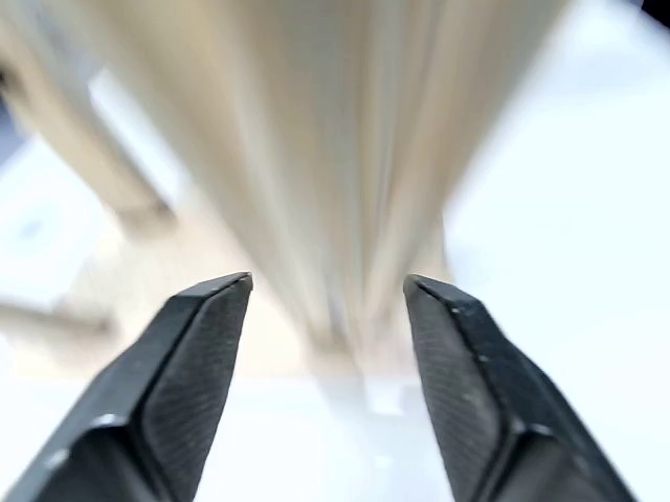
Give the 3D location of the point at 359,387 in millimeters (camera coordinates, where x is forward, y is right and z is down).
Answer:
(136, 10, 51)

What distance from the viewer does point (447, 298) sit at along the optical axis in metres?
0.072

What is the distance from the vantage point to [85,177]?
0.200 meters

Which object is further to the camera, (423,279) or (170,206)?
(170,206)

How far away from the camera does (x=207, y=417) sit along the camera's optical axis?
6.9 centimetres

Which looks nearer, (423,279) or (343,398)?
(423,279)

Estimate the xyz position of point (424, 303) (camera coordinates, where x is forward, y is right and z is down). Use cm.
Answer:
(8.0, 2.2, 0.9)

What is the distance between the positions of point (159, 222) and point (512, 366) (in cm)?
24.6

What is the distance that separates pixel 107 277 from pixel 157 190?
0.071 m

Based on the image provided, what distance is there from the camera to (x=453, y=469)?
0.066 metres

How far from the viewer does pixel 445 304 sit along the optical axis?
70mm

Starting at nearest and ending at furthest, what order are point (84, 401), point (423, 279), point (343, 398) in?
point (84, 401) < point (423, 279) < point (343, 398)

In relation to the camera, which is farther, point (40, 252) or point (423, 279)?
point (40, 252)

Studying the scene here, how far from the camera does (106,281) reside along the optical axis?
8.79 inches

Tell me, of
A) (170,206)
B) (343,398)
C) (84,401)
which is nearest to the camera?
(84,401)

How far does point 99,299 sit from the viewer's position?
21.4cm

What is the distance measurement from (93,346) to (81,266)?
3.33 inches

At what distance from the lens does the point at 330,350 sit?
0.147 m

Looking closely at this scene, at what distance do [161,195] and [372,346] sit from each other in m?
0.186

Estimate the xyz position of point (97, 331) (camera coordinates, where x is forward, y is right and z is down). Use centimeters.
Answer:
(19.6, -14.7, 3.9)

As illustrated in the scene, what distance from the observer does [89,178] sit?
201 millimetres

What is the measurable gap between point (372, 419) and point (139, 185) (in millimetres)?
210

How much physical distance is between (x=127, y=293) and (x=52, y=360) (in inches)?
2.17
